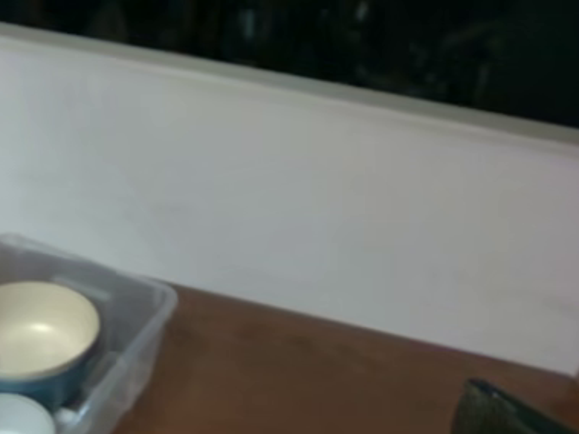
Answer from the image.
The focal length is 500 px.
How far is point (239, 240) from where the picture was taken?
0.827m

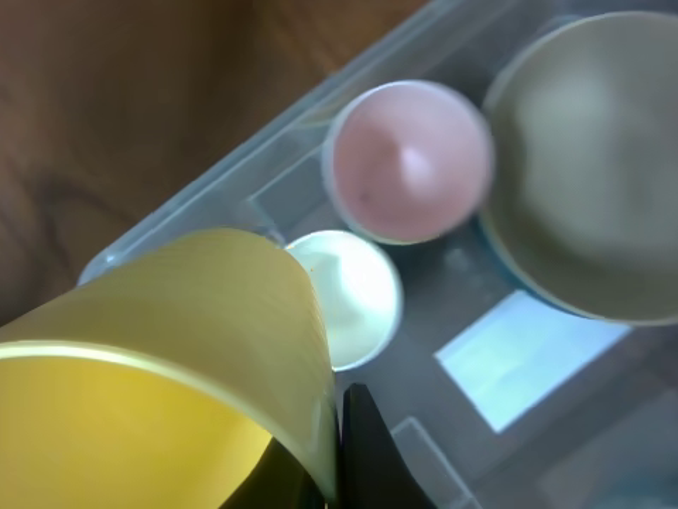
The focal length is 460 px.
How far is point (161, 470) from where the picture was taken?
0.124m

